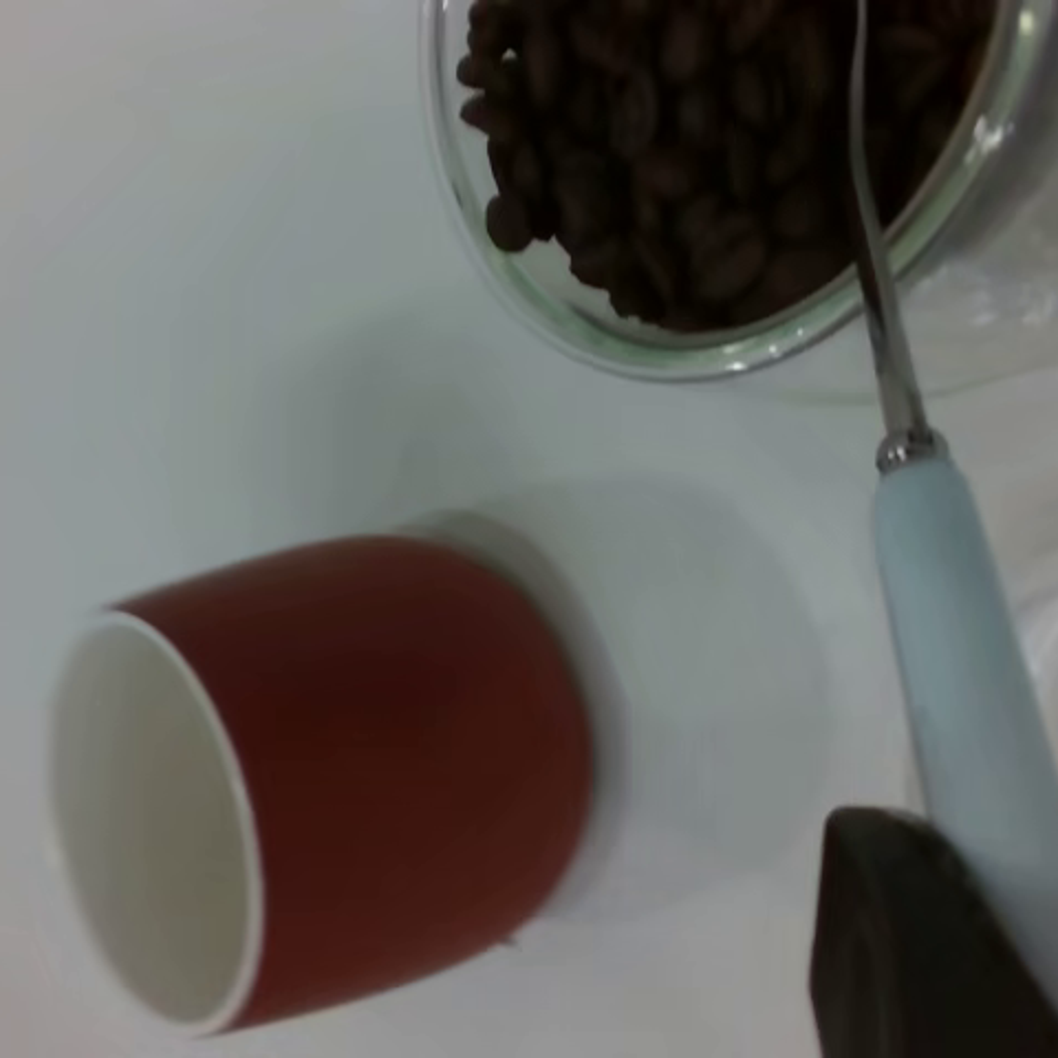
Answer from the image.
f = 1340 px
(1) Is the red cup more than 47 mm wide, edge to edge? Return a boolean.
Solution: True
(2) In this picture, how far from the camera is the red cup? In millimeters, please. Answer in a sentence.
Solution: The z-distance from the camera to the red cup is 231 mm.
